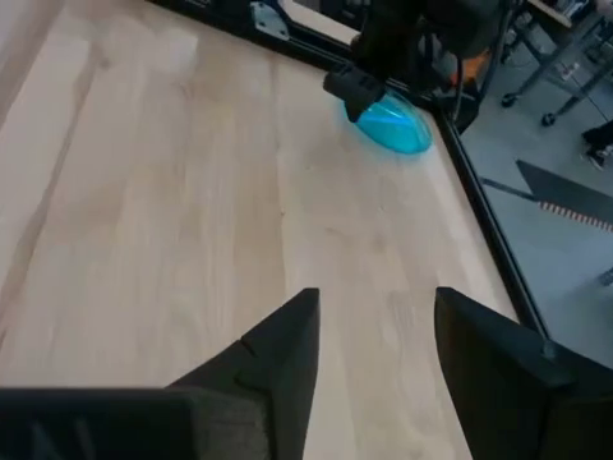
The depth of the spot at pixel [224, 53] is 53.7 cm.
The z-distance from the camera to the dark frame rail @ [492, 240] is 53.9 cm.
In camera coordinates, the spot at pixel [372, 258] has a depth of 43.1 cm.
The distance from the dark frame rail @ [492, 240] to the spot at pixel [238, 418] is 55.6 cm.
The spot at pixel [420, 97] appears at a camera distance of 68.6 cm.
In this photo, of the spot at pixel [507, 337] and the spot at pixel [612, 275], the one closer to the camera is the spot at pixel [507, 337].
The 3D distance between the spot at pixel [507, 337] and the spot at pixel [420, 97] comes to 67.8 cm.
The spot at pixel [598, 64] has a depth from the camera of 384.8 cm.
